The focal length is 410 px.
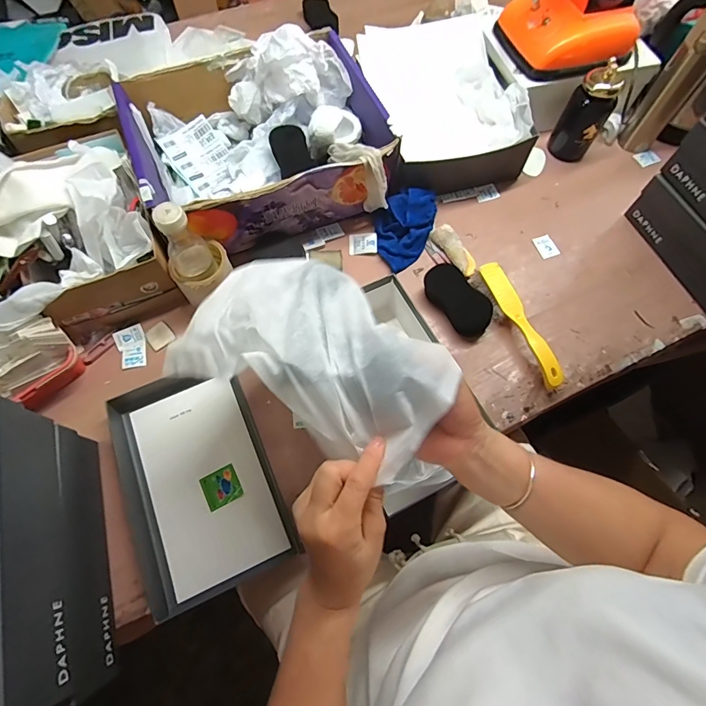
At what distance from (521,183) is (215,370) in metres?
0.711

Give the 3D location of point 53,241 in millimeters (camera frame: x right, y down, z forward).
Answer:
(-422, -157, 574)

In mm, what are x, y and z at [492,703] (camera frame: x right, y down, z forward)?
(83, 208, 242)

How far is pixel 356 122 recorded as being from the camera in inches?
28.52

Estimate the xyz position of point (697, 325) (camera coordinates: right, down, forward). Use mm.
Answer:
(574, -46, 680)

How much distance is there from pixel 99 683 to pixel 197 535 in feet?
0.570

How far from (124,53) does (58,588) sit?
1019 mm

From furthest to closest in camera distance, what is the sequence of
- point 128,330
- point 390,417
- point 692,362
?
1. point 692,362
2. point 128,330
3. point 390,417

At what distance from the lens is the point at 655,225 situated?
71.8 centimetres

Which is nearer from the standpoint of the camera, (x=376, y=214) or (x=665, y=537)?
(x=665, y=537)

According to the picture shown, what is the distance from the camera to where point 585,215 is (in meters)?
0.767

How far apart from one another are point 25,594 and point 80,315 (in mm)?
387

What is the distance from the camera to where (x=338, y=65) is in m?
0.729

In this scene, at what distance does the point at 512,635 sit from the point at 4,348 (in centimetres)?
70.3

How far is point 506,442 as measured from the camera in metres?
0.373

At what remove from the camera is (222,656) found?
1.032m

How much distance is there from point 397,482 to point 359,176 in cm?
47.9

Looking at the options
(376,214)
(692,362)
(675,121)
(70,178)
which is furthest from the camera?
(692,362)

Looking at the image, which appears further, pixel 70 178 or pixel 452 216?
pixel 452 216

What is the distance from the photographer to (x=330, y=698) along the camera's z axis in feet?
0.999

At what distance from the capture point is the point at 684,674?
20.5 cm

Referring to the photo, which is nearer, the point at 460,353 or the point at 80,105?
the point at 460,353

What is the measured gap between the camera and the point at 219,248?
645 millimetres
